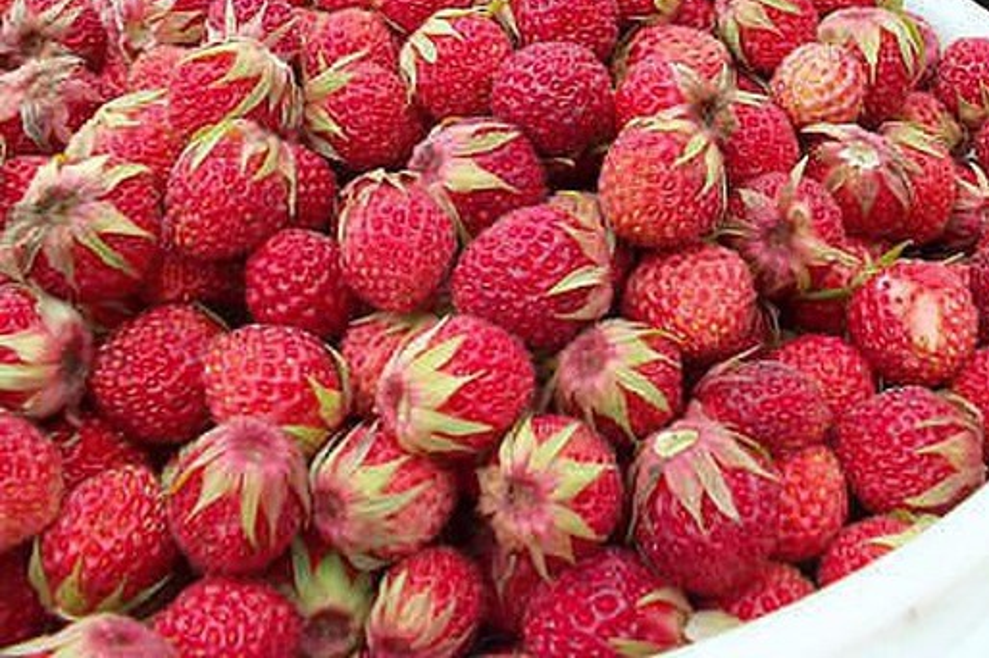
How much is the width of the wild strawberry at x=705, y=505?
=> Looks like 1.7 cm.
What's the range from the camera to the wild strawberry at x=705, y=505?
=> It's roughly 26.8 cm from the lens.
